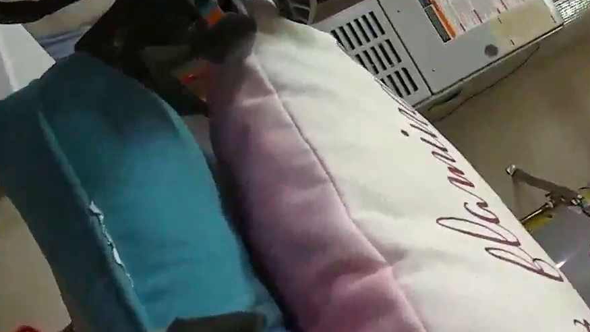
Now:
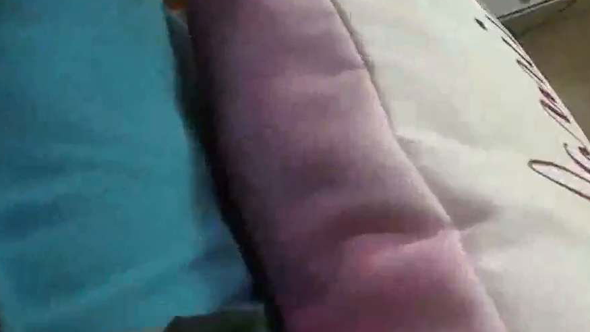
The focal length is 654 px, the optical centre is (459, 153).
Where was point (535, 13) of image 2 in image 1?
[503, 65]
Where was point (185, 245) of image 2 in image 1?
[241, 297]
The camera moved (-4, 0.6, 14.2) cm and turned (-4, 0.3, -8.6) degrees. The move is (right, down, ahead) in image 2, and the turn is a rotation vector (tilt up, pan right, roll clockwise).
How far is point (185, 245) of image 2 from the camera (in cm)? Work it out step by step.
In image 1: (241, 297)
Lens distortion: small
Without the rotation = (241, 297) rotated by (4, -0.3, 8.6) degrees = (224, 216)
Parallax in x = 224 − 185 = 39 px
Pixels from centre = 224 − 459 = -235 px
Depth = (focal length × move right − pixels from centre × move ahead) ÷ parallax = (654 × (-4) − (-235) × 14.2) ÷ 39 = (-2616 − (-3337)) ÷ 39 = 721 ÷ 39 = 18.5 cm
